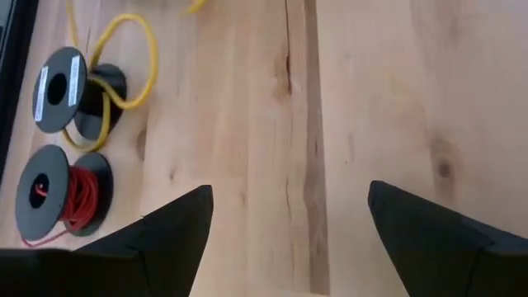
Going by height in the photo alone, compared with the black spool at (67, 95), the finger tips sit lower.
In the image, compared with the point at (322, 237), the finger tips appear higher.
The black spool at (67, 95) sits 18.3cm from the gripper's fingertips.
